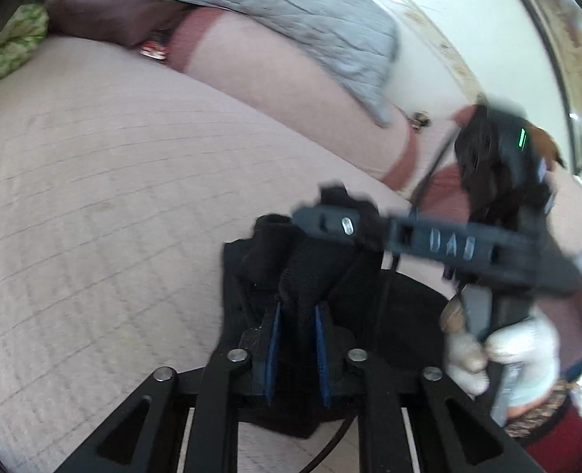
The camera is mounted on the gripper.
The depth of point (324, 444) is 14 cm.
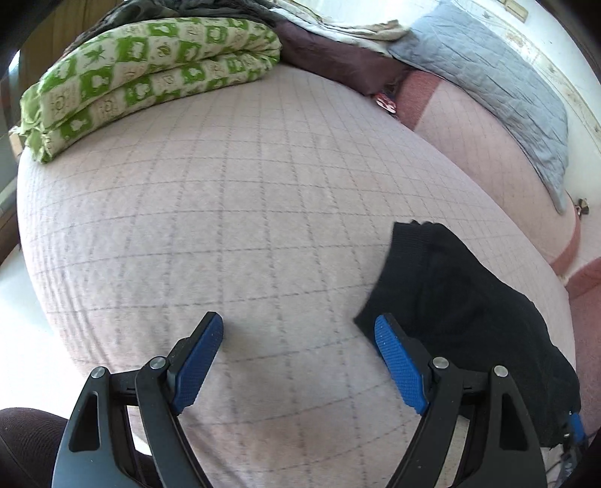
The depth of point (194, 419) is 9 cm.
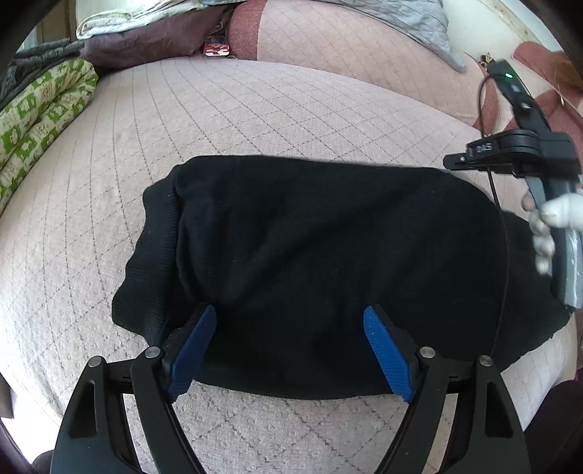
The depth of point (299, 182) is 14 cm.
